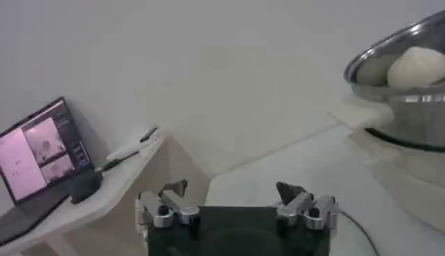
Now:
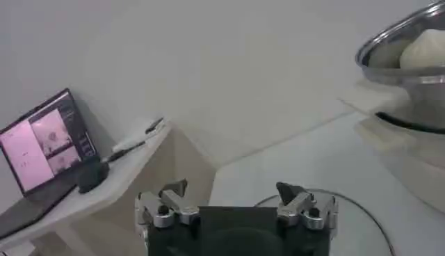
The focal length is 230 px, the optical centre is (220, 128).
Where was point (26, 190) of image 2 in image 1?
[17, 199]
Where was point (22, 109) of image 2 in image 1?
[16, 117]
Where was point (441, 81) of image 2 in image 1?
[423, 100]
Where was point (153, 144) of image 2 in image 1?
[147, 154]
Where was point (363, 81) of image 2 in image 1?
[351, 95]
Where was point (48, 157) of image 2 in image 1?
[41, 166]
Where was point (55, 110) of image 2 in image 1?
[50, 118]
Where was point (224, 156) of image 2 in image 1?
[219, 165]
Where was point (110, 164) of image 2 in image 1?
[104, 173]
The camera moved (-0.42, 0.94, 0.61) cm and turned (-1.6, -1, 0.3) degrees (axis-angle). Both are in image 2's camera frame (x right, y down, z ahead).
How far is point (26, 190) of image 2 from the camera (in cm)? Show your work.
Same point in image 1: (17, 199)
Lens distortion: small
Corrected for the turn = (17, 199) rotated by (1.6, 1, -0.3) degrees = (26, 192)
Shift in y = 192 - 190 = 2 px, too small to triangulate
Estimated depth: about 77.8 cm
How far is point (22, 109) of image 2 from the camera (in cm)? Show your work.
Same point in image 1: (16, 117)
Lens distortion: small
Corrected for the turn = (16, 117) rotated by (1.6, 1, -0.3) degrees = (23, 112)
Shift in y = 112 - 109 = 3 px, too small to triangulate
Estimated depth: about 75.4 cm
